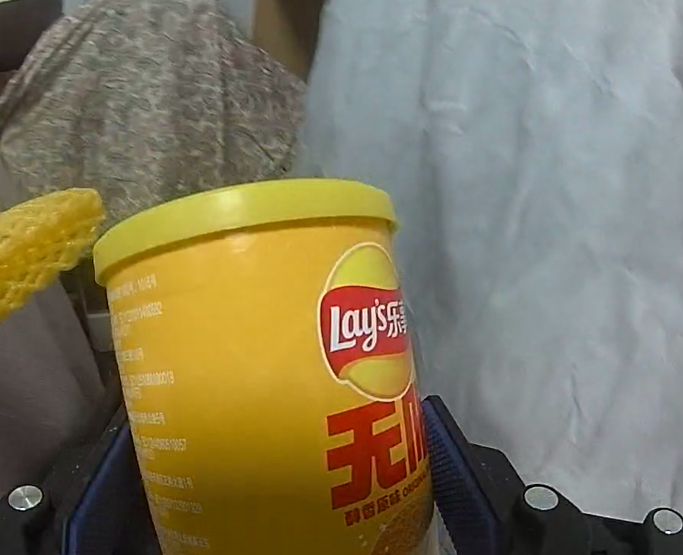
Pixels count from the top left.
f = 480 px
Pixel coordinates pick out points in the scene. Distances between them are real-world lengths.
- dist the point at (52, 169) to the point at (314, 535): 0.834 meters.
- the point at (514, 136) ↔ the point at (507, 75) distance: 0.045 meters.
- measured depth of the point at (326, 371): 0.077 meters.
